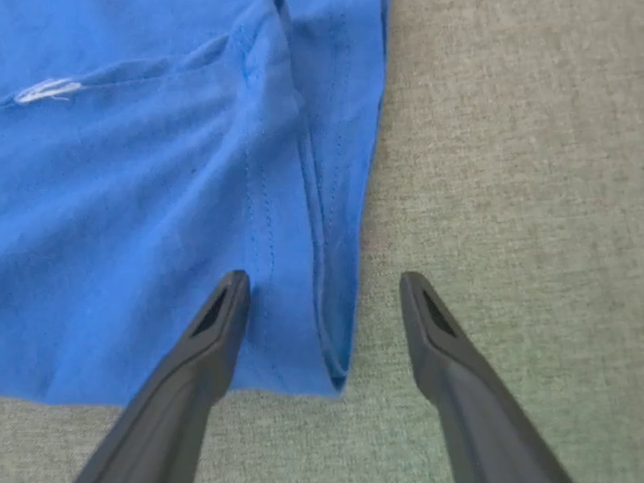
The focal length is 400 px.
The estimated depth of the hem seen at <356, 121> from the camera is 12.0 cm.
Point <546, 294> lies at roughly 11.2 cm from the camera.
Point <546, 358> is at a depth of 11.0 cm.
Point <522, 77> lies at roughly 12.4 cm from the camera.
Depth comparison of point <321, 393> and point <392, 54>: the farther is point <392, 54>.
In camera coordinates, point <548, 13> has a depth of 12.9 cm.
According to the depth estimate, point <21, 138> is 12.7 cm from the camera.
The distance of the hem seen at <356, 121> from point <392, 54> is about 3.0 cm.
